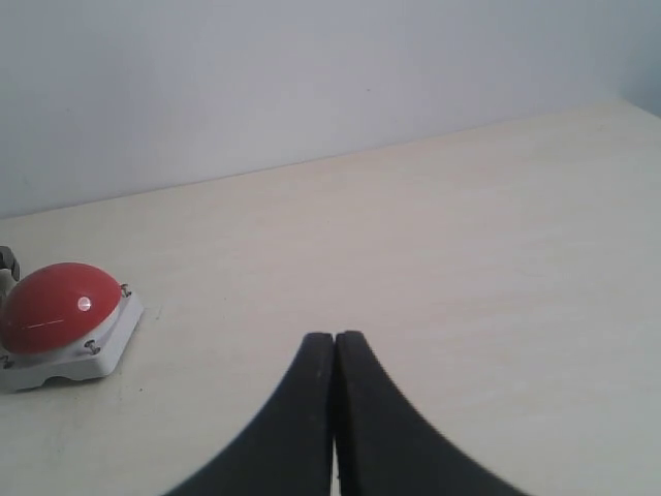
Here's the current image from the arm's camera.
point x=389, y=432 camera range: 0.076 m
the red button located at x=58, y=306 range from camera: 0.377 m
distance between the red button located at x=58, y=306 and point x=226, y=384: 0.138 m
estimated 3D distance, point x=297, y=99 to point x=553, y=256: 0.365 m
distance point x=152, y=36 to point x=389, y=432: 0.616 m
farther one between point x=317, y=417 and point x=186, y=426: point x=186, y=426
